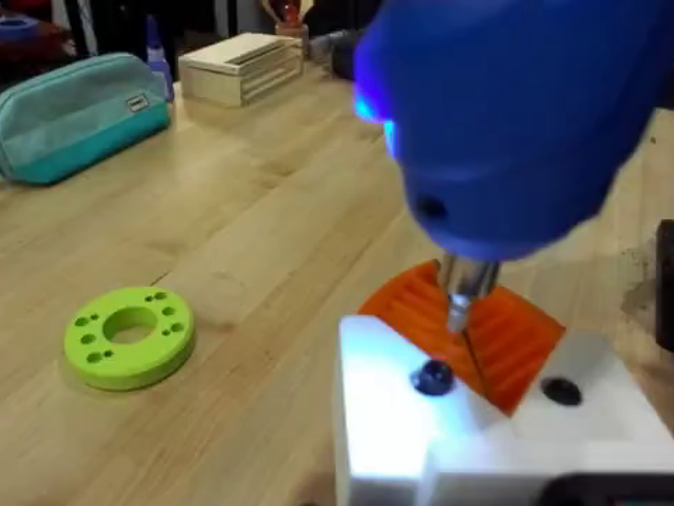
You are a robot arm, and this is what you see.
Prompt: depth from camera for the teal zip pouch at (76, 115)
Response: 56.9 cm

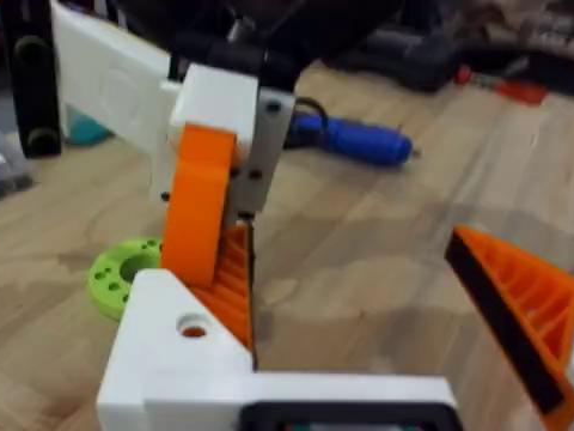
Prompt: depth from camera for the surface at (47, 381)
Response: 29.8 cm

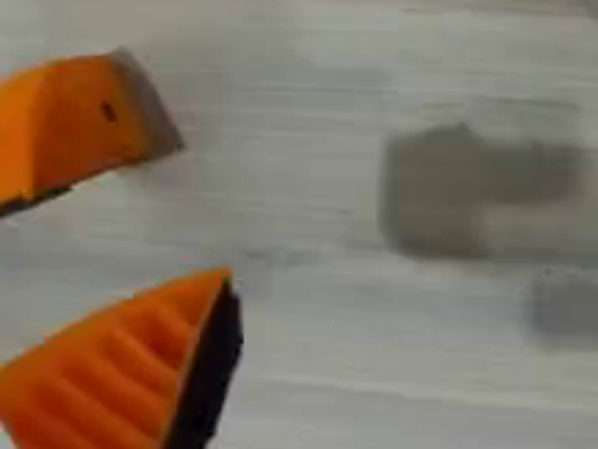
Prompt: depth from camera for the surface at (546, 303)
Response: 36.5 cm

